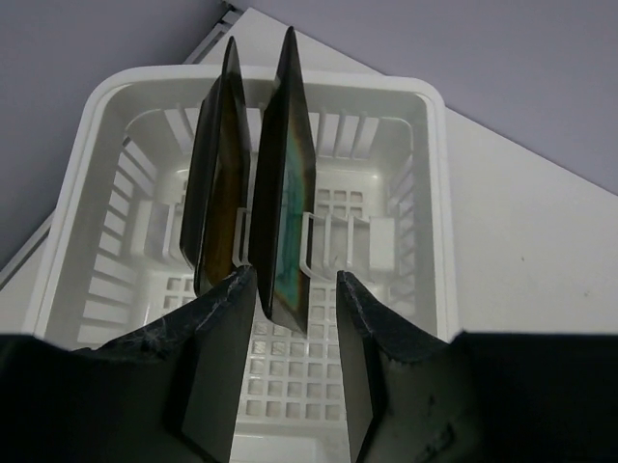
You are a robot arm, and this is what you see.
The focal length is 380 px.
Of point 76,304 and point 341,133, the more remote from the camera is point 341,133.
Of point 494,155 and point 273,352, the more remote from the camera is point 494,155.
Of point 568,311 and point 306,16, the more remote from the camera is point 306,16.
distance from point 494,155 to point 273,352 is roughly 372 mm
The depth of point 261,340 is 400 mm.
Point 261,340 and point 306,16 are 427 mm apart.
